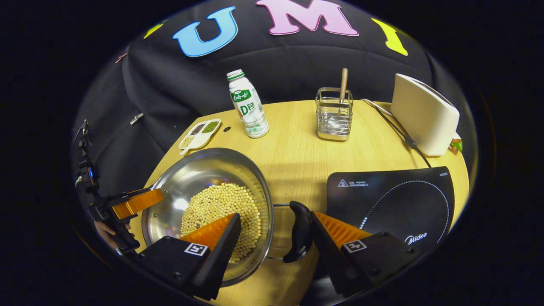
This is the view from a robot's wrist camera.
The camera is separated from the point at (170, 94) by 0.536 m.
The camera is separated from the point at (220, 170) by 0.259 m.
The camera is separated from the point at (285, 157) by 0.298 m.
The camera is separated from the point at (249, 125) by 0.344 m.
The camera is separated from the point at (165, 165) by 0.412 m.
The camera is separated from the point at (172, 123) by 0.696 m.
